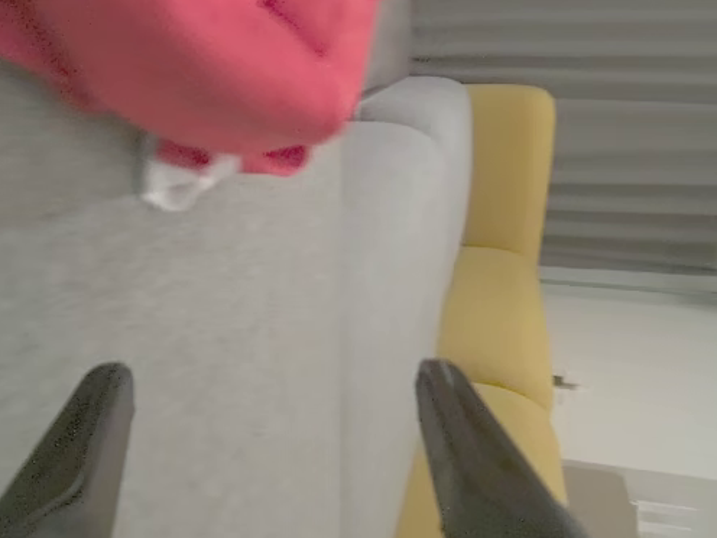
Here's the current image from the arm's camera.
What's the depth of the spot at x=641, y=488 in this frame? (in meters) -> 1.994
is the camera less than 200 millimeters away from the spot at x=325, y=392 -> no
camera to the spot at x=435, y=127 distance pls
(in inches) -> 74.8
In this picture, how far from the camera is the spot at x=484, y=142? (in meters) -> 2.815
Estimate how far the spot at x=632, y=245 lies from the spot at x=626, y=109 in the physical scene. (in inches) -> 25.9
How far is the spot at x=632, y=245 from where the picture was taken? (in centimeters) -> 369.2
